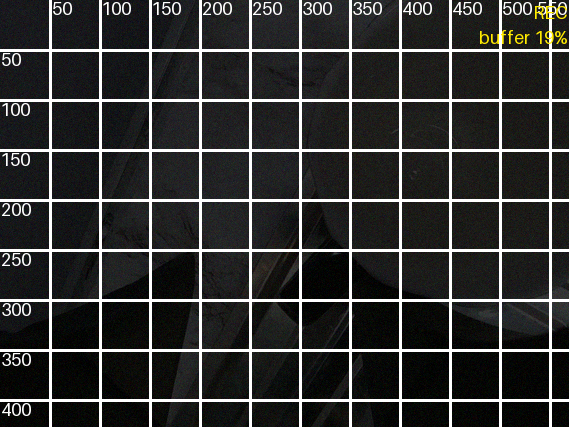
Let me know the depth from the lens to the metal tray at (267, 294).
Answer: About 22.7 centimetres.
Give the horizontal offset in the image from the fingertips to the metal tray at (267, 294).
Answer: 0.6 centimetres to the left.
